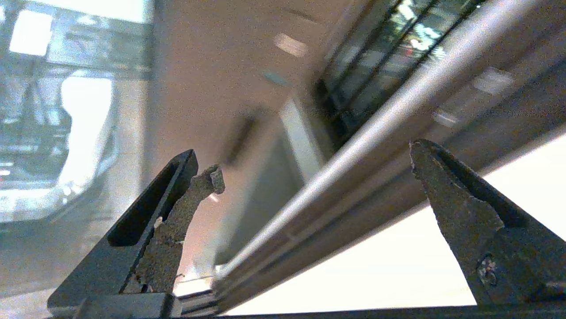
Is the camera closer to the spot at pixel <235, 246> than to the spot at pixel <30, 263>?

no

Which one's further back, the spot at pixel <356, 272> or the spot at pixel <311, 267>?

spot at pixel <311, 267>

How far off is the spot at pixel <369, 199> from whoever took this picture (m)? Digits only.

0.365

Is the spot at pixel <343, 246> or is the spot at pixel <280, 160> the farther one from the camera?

spot at pixel <280, 160>

